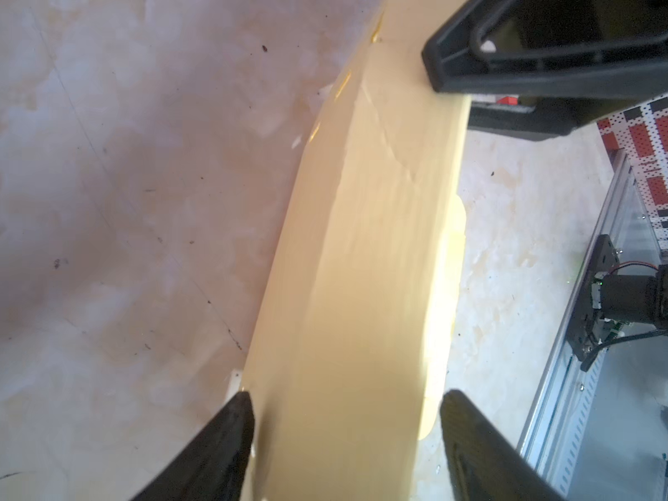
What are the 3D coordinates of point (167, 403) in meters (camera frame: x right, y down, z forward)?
(-0.092, 0.080, 0.164)

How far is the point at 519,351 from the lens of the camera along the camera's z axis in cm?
32.6

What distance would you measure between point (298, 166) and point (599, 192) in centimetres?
54.2

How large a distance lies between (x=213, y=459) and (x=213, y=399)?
0.389 ft

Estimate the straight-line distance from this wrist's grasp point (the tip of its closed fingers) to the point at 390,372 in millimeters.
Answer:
24

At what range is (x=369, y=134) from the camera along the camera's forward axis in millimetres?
90

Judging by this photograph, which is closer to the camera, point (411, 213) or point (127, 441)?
point (411, 213)

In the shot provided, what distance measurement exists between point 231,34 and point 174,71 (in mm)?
46

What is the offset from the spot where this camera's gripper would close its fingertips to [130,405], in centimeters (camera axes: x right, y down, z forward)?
(-11.2, 2.6, 6.1)

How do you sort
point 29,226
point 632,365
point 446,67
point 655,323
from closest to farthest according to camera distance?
point 446,67 < point 29,226 < point 655,323 < point 632,365

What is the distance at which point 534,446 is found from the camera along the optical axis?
0.332 m

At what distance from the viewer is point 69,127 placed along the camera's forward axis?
0.489 feet

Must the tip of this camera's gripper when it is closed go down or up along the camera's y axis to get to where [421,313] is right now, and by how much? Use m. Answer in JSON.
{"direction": "up", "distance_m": 0.032}

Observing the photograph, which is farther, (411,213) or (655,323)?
(655,323)

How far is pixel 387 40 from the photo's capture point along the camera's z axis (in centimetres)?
9.9

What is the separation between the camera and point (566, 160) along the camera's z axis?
15.88 inches

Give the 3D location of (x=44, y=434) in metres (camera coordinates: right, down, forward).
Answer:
(-0.136, 0.081, 0.141)

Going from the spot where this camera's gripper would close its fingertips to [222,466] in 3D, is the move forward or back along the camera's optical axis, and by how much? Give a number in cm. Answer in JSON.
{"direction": "back", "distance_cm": 2.1}

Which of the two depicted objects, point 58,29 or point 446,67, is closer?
point 446,67

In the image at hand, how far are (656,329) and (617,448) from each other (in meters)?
0.234

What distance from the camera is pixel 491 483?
64 mm

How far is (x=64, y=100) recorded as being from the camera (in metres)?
0.148

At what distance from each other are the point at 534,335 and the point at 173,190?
1.344 feet

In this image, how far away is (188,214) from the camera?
0.172 metres

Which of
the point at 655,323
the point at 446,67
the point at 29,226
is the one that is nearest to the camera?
the point at 446,67

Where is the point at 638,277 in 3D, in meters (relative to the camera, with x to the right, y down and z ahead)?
(0.422, 0.035, 0.367)

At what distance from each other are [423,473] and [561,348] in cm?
27.2
